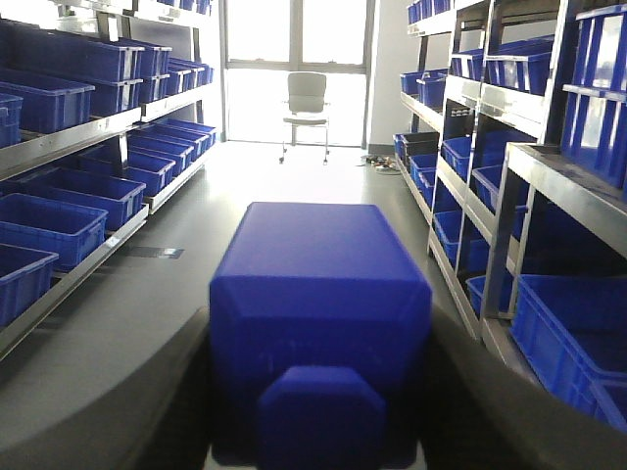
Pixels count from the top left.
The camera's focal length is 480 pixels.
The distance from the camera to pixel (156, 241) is nine feet.
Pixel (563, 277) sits four feet from the camera.
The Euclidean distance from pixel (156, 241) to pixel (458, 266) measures six feet.
